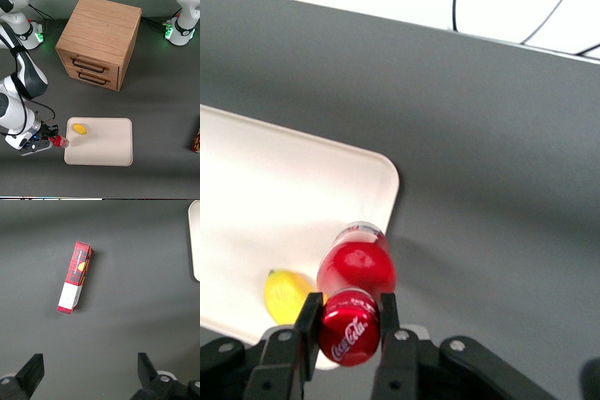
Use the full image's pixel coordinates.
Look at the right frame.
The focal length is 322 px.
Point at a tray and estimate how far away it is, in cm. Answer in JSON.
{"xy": [205, 200], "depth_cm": 40.9}
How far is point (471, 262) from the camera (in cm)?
37.5
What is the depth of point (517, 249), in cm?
37.0
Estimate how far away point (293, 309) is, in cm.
35.2
